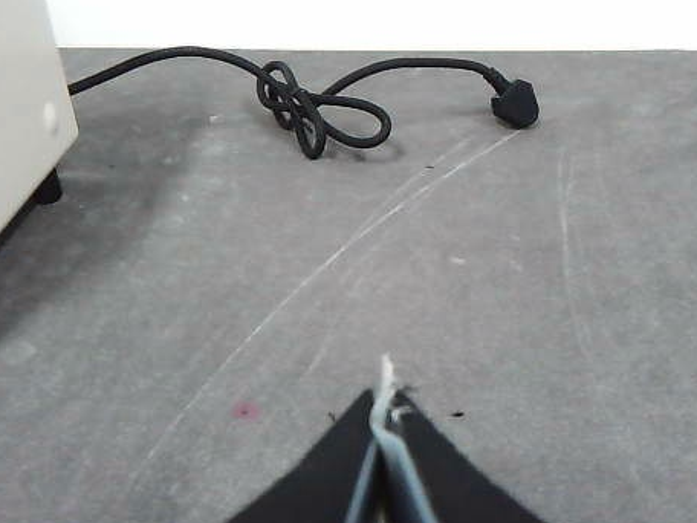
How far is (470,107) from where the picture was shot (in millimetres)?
580

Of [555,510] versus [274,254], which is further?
[274,254]

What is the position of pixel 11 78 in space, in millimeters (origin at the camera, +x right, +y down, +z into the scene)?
(-172, -93, 366)

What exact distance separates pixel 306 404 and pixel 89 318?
0.408 feet

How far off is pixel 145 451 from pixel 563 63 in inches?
22.38

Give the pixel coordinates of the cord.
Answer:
[321, 100]

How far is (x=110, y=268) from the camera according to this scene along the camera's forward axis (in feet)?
1.253

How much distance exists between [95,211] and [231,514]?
253mm

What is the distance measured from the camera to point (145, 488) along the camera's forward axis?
258mm

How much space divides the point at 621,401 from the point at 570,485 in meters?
0.055

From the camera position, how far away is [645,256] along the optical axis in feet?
1.256

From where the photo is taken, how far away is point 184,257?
0.390 m

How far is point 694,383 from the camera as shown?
0.972ft

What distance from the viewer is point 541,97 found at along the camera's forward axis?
59.8 cm

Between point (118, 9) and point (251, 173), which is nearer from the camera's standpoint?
point (251, 173)

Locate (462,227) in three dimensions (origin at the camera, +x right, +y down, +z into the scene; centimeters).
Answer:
(6.9, -2.1, 41.5)

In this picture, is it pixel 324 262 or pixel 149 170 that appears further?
pixel 149 170

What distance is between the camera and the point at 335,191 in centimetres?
45.7
